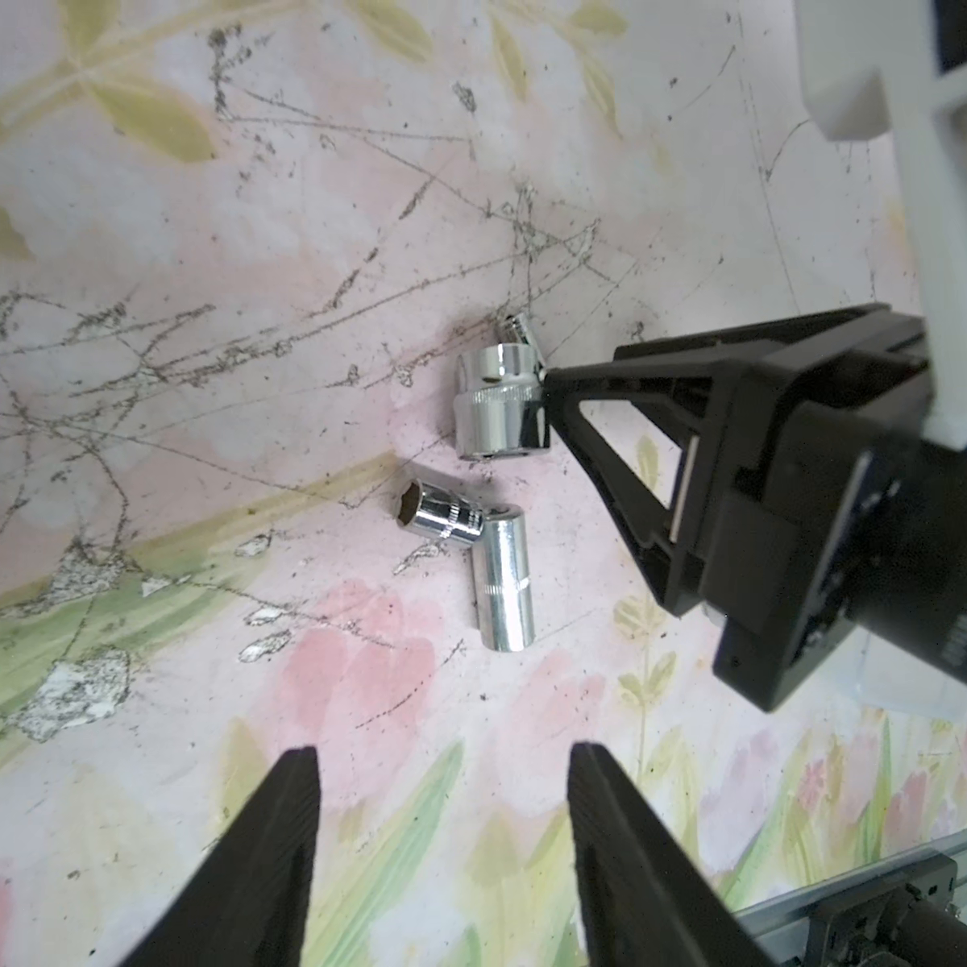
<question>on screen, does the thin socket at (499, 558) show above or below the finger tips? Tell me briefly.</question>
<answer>The thin socket at (499, 558) appears above the finger tips in the image.</answer>
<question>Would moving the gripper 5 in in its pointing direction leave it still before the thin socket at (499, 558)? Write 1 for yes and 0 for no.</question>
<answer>0</answer>
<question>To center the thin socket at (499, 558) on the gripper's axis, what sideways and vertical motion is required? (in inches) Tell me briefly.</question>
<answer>Move 0.8 in to the right and 0.8 in down.</answer>
